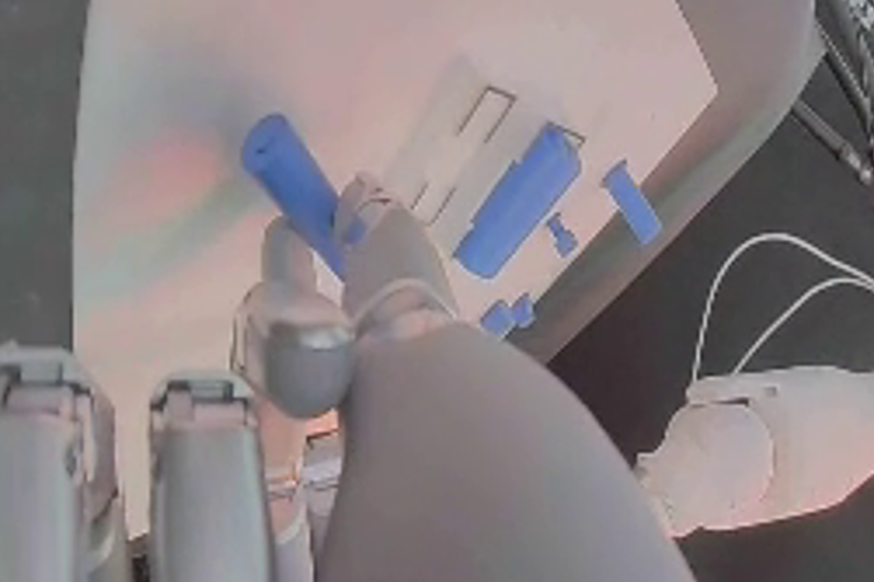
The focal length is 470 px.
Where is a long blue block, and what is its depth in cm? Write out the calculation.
Position in the image: (517, 200)
Opposite edges: (468, 265), (574, 136)
Size in the image = √((574 − 468)² + (265 − 136)²) = 167 px
True size ≈ 6.4 cm
Depth = focal length × true size ÷ size in the image = 470 × 6.4 ÷ 167 = 18.0 cm
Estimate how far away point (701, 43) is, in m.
0.22
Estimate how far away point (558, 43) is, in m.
0.16
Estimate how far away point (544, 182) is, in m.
0.18
